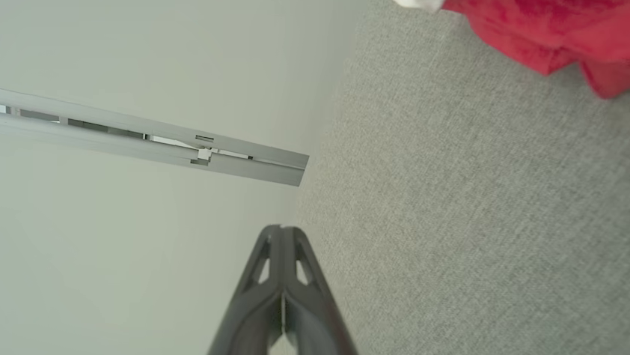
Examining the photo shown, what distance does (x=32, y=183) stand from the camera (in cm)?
54.2

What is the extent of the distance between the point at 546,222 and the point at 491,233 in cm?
2.5

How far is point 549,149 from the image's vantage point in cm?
15.7

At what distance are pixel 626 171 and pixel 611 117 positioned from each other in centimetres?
2.0

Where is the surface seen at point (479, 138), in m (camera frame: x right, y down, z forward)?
(0.079, -0.018, 0.191)

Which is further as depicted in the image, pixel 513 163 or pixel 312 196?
pixel 312 196

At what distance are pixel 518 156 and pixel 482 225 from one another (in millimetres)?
33

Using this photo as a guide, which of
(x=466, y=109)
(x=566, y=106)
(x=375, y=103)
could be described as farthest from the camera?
(x=375, y=103)

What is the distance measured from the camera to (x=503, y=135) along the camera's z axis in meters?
0.179

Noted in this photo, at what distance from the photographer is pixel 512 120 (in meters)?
0.176

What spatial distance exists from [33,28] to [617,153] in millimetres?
619

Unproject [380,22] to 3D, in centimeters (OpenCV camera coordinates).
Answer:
(5.5, -13.3, 33.6)

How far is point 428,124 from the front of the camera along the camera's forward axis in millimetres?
230

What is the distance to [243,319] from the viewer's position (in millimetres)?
68

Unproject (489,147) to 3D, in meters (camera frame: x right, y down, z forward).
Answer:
(0.081, -0.013, 0.184)

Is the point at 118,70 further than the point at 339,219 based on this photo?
Yes

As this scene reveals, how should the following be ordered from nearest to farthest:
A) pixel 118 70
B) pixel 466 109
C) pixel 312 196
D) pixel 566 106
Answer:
pixel 566 106, pixel 466 109, pixel 312 196, pixel 118 70

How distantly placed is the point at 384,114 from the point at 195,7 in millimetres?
373

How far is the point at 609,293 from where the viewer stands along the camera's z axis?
127 millimetres

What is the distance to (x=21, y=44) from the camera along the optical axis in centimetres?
47.1

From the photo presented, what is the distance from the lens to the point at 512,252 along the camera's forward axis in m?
0.162

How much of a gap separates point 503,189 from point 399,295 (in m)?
0.086

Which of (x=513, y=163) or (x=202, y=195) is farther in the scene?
(x=202, y=195)
